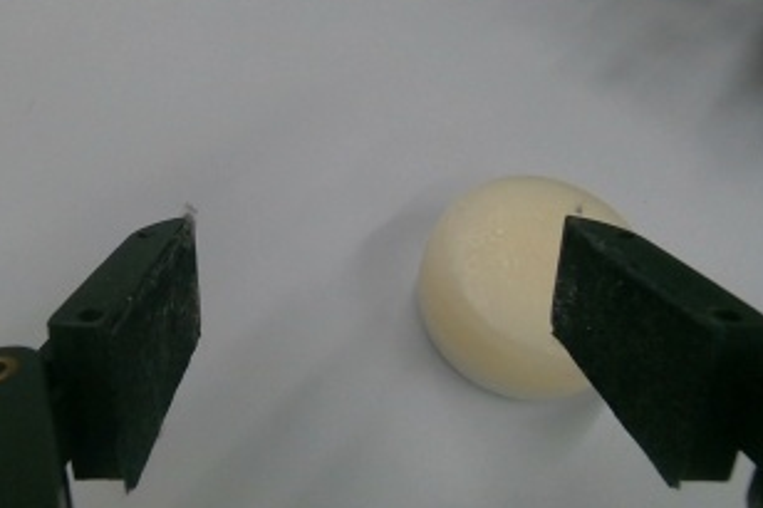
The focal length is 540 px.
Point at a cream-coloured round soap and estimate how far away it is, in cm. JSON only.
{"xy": [491, 249], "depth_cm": 15.3}
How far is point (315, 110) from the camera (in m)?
0.231
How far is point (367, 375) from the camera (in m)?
0.166
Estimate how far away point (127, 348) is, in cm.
7.1
